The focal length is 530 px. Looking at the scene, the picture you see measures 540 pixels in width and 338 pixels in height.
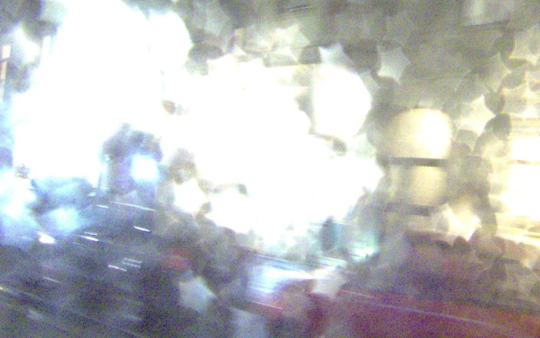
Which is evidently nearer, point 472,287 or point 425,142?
point 472,287

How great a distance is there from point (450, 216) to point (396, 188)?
1.87 metres

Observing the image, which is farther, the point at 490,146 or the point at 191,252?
the point at 490,146

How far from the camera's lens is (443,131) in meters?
10.7

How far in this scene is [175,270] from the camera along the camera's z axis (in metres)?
6.34

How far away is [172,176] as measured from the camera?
16.6 meters

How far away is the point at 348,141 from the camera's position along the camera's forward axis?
1220 centimetres

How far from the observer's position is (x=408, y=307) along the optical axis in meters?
3.95

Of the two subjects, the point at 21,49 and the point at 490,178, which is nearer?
the point at 490,178

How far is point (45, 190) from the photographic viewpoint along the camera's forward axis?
47.1 feet

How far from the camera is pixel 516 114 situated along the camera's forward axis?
31.5ft

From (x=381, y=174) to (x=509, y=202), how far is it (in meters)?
2.89

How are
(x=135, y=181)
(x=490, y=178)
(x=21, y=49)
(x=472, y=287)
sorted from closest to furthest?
(x=472, y=287), (x=490, y=178), (x=135, y=181), (x=21, y=49)

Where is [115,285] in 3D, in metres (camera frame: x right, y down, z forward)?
(-1.88, 1.39, 6.78)

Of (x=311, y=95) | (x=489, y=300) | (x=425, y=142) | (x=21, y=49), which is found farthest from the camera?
(x=21, y=49)

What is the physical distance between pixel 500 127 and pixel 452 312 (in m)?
7.01

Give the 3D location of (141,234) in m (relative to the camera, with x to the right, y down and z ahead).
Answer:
(-1.74, 0.88, 7.54)

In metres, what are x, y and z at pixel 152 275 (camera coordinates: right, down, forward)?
(-1.33, 1.19, 6.26)

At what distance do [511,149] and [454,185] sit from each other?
4.19 ft

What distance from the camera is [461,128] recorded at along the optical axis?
10.4 metres

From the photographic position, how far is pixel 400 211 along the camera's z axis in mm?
11283

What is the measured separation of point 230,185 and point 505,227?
7.62m

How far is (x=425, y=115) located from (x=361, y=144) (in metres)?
1.53
